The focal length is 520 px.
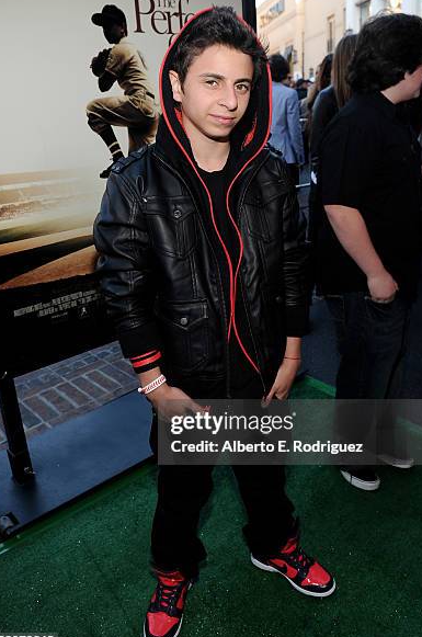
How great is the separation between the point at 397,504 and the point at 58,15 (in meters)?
2.64

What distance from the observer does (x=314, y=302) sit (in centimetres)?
508

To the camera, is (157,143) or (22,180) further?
(22,180)

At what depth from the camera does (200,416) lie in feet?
5.62

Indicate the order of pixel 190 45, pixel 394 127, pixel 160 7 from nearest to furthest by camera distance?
pixel 190 45 < pixel 394 127 < pixel 160 7

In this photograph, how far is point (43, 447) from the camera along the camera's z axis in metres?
3.05

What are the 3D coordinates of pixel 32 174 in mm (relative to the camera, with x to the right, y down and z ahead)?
(-749, -602, 2182)

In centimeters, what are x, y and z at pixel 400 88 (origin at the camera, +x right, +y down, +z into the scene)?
(75, -91, 207)

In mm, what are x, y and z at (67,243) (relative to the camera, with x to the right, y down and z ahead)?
(-656, -340, 2374)

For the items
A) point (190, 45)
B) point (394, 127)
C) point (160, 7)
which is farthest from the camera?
point (160, 7)

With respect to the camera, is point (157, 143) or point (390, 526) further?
point (390, 526)

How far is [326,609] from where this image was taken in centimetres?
202

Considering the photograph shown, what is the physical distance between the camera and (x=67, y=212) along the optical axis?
7.69 ft

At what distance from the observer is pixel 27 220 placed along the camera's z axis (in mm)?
2214

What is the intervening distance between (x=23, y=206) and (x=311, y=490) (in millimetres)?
1921

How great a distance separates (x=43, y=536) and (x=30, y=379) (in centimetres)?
174

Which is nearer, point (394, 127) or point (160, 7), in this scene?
point (394, 127)

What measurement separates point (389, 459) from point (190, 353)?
1.63 meters

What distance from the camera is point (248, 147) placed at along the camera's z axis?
1574 mm

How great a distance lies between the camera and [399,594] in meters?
2.06

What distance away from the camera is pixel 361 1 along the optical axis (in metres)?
36.7

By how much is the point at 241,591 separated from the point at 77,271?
1.57 m

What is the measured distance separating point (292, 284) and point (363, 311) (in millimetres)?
689
